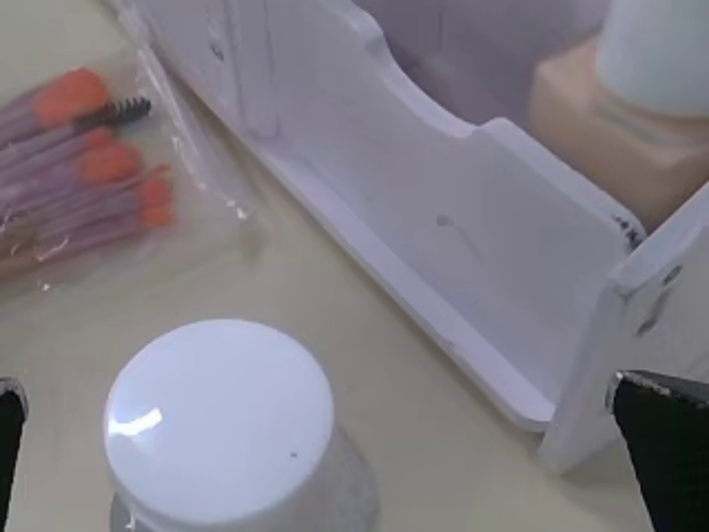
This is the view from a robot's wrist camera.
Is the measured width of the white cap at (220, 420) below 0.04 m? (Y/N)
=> Y
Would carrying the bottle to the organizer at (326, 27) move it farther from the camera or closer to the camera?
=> farther
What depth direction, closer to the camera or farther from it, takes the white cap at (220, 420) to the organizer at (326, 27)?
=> farther
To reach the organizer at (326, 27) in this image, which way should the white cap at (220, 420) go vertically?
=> up
